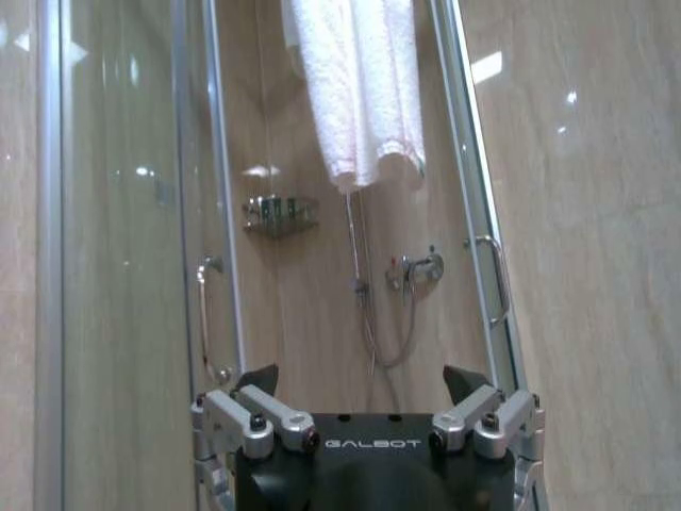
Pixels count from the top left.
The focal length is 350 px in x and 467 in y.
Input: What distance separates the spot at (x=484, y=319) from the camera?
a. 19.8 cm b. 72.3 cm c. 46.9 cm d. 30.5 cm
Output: b
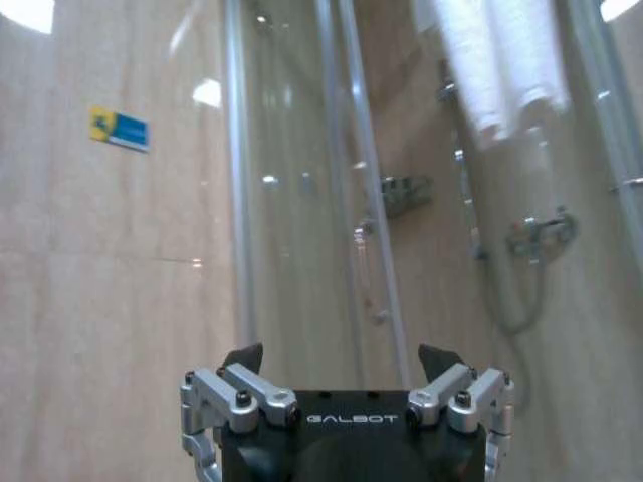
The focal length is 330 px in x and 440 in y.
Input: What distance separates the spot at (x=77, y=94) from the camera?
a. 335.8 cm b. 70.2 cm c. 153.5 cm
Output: b
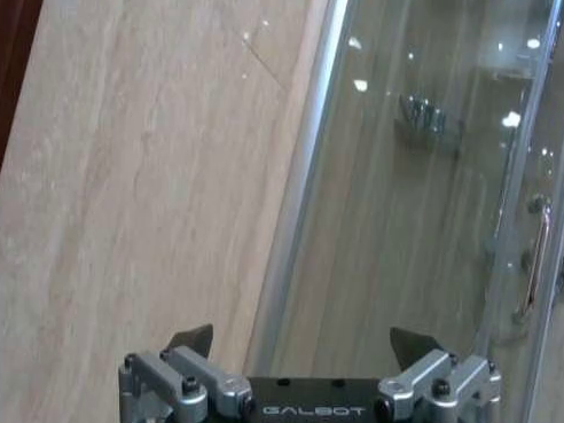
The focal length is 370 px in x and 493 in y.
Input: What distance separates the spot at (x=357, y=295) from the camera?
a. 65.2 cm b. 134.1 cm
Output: a
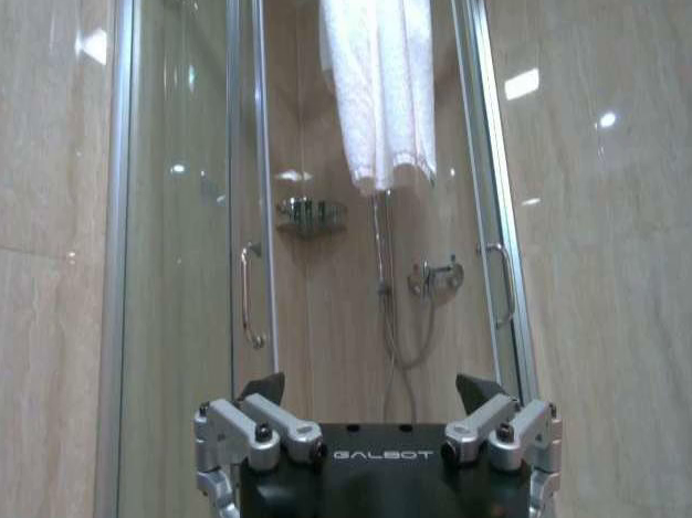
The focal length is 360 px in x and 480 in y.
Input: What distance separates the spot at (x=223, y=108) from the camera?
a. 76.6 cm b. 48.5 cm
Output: a
